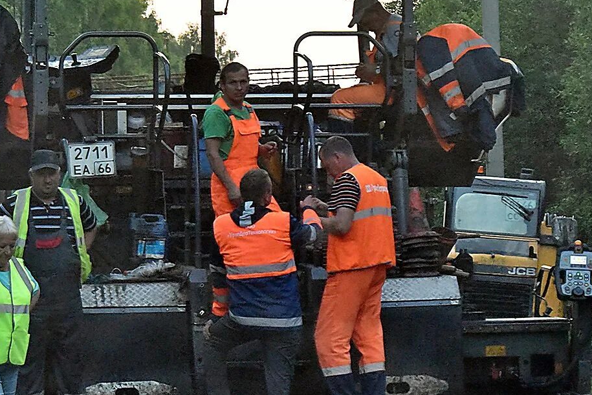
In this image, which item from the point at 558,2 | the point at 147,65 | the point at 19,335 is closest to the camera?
the point at 19,335

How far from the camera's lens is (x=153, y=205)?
10873mm

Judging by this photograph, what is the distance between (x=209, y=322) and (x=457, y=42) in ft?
7.88

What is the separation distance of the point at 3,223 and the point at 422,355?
8.33 feet

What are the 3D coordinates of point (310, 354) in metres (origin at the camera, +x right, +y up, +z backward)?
(0.09, -0.92, -10.37)

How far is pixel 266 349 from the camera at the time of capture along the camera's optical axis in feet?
32.2

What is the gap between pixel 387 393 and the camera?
10.2 meters

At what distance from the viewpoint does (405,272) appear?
34.1 ft

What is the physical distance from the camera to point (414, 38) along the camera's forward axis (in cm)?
1071

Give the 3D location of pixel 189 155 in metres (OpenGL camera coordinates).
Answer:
(-0.63, 0.25, -10.51)

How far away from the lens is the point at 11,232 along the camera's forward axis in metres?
9.55

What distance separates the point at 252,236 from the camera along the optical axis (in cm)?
979

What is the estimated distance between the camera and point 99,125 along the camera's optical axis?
1091 centimetres

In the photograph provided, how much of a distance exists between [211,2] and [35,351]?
2.55 meters

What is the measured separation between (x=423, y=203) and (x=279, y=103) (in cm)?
122

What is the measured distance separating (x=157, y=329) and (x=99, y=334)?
0.33 metres

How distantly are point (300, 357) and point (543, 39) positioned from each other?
27851 mm

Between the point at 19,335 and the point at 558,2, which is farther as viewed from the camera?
the point at 558,2

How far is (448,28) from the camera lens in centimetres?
1093

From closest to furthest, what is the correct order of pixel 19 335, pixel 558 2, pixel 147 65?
pixel 19 335 → pixel 147 65 → pixel 558 2

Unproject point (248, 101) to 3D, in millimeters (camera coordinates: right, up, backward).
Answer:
(-297, 592, -11048)

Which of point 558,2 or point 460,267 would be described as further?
point 558,2
